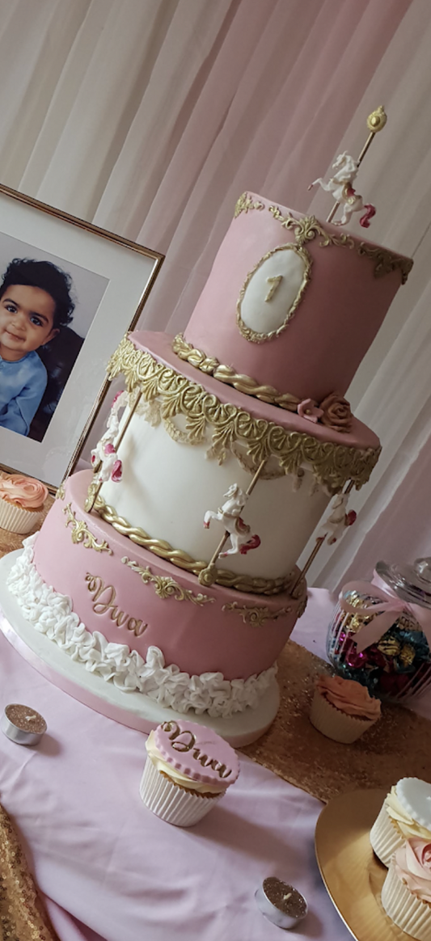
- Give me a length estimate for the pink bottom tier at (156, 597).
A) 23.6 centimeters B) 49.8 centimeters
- A
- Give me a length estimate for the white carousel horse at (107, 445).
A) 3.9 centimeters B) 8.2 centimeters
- B
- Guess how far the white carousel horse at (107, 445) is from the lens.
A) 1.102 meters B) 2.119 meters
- A
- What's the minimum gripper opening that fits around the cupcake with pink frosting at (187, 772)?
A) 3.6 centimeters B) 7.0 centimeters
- B
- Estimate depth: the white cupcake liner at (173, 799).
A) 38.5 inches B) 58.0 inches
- A
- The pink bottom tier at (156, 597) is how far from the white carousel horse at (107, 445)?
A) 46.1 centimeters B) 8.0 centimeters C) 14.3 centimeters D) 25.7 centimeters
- C
